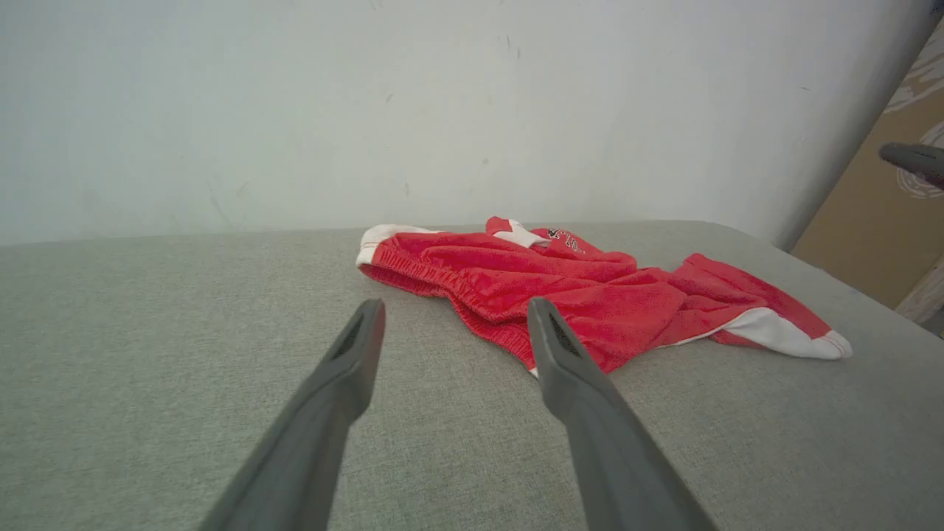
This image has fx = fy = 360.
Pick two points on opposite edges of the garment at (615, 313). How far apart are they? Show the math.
Real size: about 43.6 cm
Edge pixels: (358, 267), (848, 355)
Size in the image = sqrt((848 - 358)^2 + (355 - 267)^2) = 498 px
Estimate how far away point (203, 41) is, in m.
0.392
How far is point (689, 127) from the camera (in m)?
0.647
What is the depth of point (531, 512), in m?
0.174
